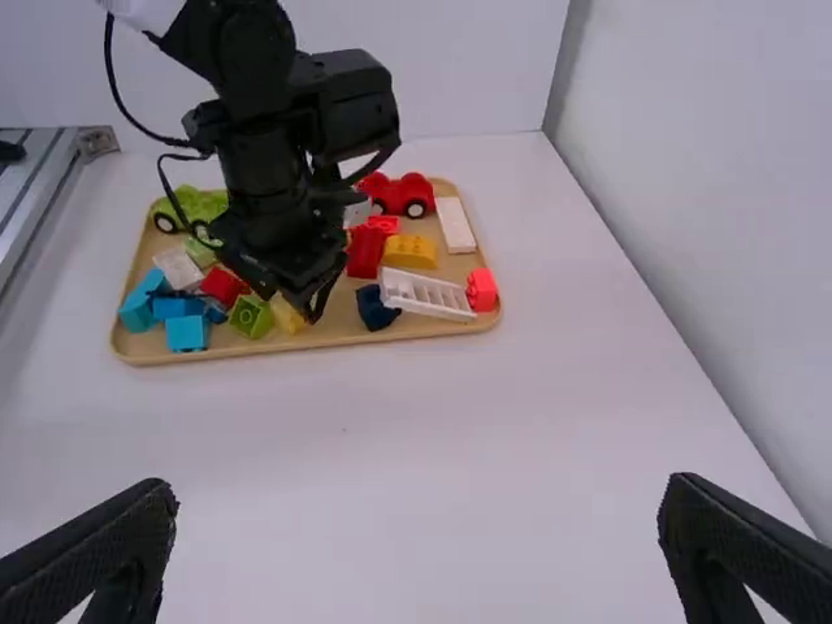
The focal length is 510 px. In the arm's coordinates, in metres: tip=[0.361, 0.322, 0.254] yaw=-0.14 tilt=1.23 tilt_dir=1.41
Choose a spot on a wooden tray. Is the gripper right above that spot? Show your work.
Wooden tray: pixel (342, 328)
Going straight down, the gripper lands: below the image
Error right in the image: about -0.061 m
Error up in the image: about 0.304 m
Image right, in the arm's axes = (cos(yaw), sin(yaw)) = (cos(-0.14), sin(-0.14)) = (0.990, -0.140)
Image up, in the arm's axes = (-sin(yaw), cos(yaw)) = (0.140, 0.990)
Move = error right * image right + error up * image up = -0.061 * (0.990, -0.140) + 0.304 * (0.140, 0.990) = (-0.018, 0.309) m
Target = tip + move = (0.361, 0.322) + (-0.018, 0.309) = (0.343, 0.631) m
Length of the move = sqrt((-0.018)^2 + 0.309^2) = 0.310 m
Lined up (within 0.02 m)? 0.310 >= 0.02, so no
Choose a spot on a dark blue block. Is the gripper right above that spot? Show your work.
Dark blue block: pixel (377, 317)
Going straight down, the gripper lands: below the image
Error right in the image: about -0.026 m
Error up in the image: about 0.299 m
Image right, in the arm's axes = (cos(yaw), sin(yaw)) = (cos(-0.14), sin(-0.14)) = (0.990, -0.140)
Image up, in the arm's axes = (-sin(yaw), cos(yaw)) = (0.140, 0.990)
Move = error right * image right + error up * image up = -0.026 * (0.990, -0.140) + 0.299 * (0.140, 0.990) = (0.016, 0.300) m
Target = tip + move = (0.361, 0.322) + (0.016, 0.300) = (0.377, 0.622) m
Length of the move = sqrt(0.016^2 + 0.300^2) = 0.300 m
Lined up (within 0.02 m)? 0.300 >= 0.02, so no
